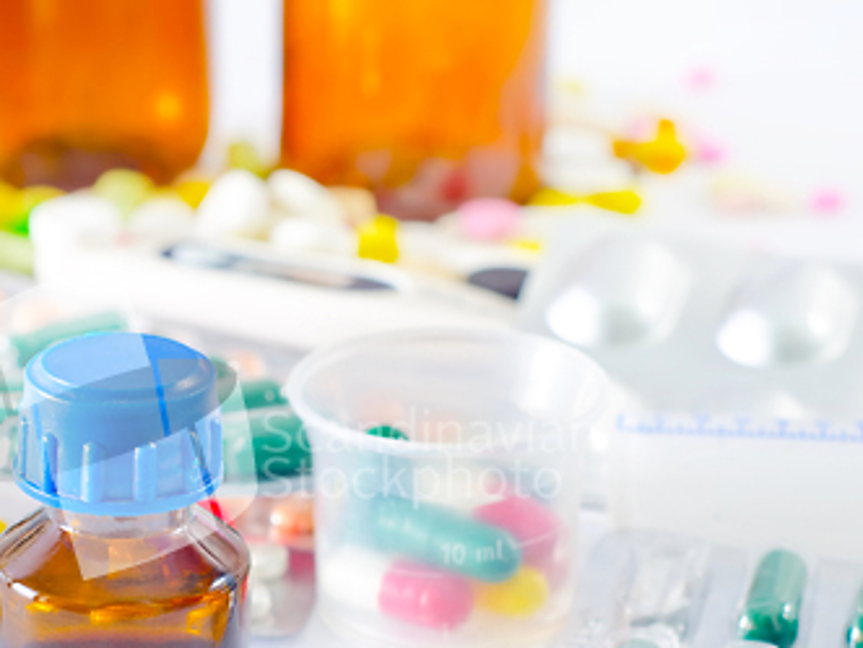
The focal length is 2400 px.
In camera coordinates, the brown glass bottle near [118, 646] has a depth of 265 millimeters.
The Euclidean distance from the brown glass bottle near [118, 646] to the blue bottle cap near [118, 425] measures 27 millimeters.
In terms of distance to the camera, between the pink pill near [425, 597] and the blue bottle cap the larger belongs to the pink pill.
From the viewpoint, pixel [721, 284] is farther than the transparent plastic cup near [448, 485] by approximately 55 millimeters.
